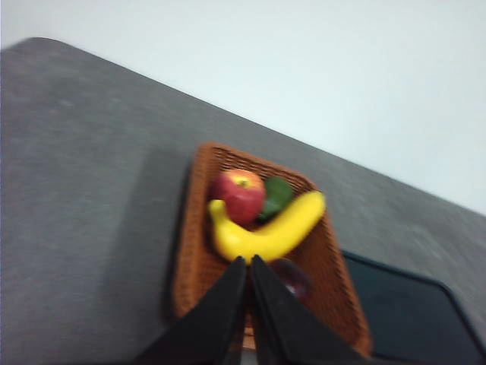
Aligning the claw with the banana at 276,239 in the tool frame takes 30 mm right and 127 mm down.
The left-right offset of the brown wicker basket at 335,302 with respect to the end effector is 92 mm right.
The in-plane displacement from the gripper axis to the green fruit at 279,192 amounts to 39 mm right and 101 mm down.
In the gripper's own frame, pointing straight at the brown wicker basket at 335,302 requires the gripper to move down.
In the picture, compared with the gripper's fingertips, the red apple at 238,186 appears higher.
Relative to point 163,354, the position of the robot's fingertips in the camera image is higher.
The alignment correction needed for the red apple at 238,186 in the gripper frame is 13 mm left and 74 mm down.
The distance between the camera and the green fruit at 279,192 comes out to 459 mm.
